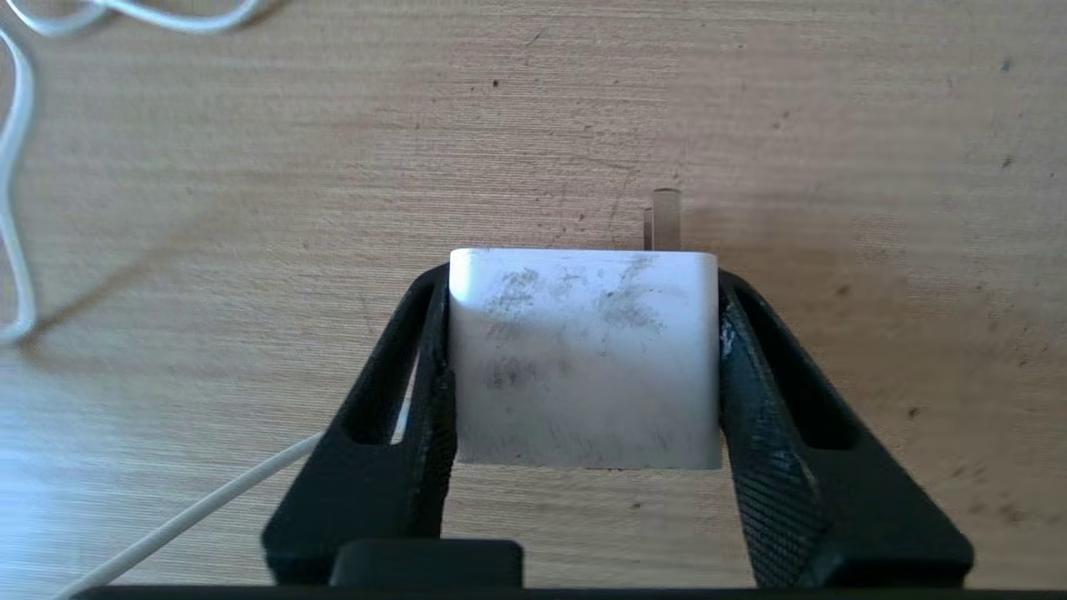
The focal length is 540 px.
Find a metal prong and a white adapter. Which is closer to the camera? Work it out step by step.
Metal prong: pixel (664, 227), depth ≈ 14.7 cm
White adapter: pixel (583, 326), depth ≈ 10.9 cm
Depths: 10.9 < 14.7
Closer: white adapter
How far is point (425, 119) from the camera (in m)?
0.159
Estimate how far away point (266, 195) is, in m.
0.159
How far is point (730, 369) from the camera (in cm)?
10.7
